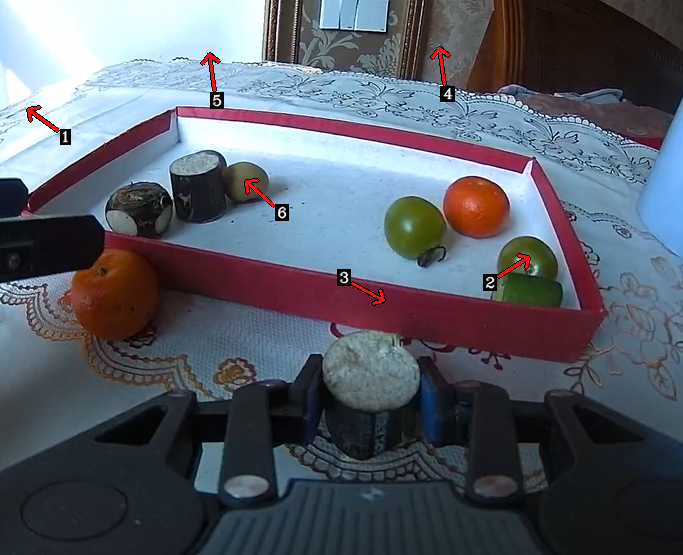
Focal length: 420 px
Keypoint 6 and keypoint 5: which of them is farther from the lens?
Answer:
keypoint 5
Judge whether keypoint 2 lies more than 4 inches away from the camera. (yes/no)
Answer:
yes
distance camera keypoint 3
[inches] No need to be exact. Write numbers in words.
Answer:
seven inches
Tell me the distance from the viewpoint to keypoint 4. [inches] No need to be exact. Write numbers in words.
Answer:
forty-one inches
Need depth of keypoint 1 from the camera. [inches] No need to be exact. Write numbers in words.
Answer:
eighteen inches
